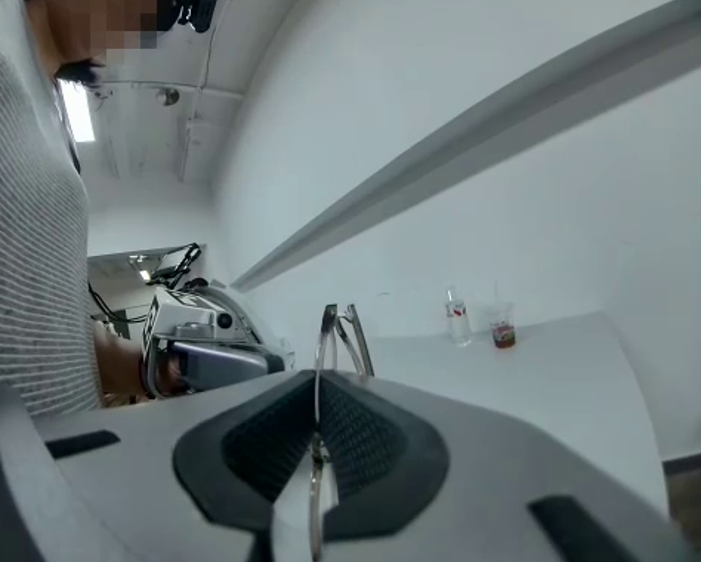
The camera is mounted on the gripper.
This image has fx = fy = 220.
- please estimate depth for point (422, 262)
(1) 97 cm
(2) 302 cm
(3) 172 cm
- 1
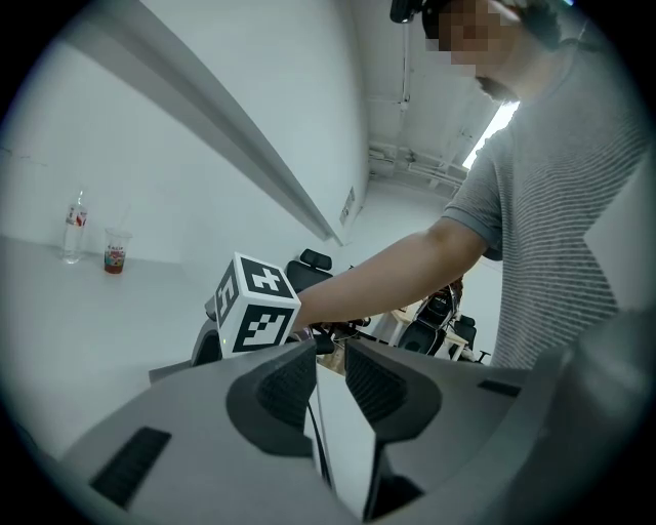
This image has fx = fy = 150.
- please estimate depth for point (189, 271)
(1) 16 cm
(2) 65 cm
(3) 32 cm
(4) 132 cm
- 2
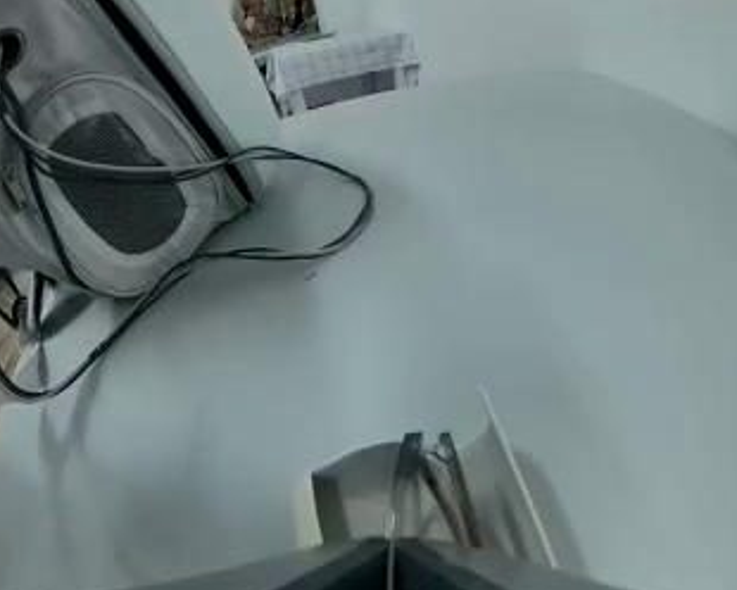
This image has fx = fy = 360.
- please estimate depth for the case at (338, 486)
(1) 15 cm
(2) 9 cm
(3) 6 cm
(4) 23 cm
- 1
